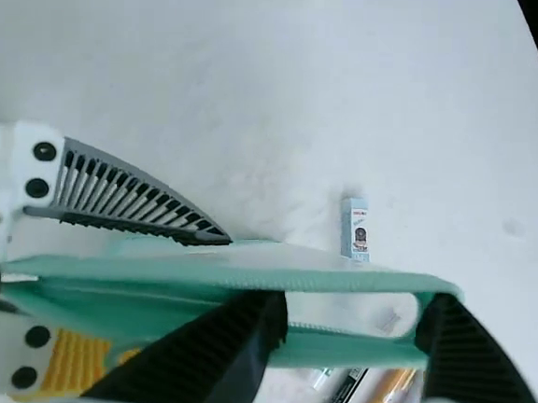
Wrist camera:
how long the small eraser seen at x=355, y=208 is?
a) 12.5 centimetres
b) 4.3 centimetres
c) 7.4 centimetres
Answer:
b) 4.3 centimetres
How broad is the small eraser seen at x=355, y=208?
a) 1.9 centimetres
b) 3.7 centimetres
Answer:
a) 1.9 centimetres
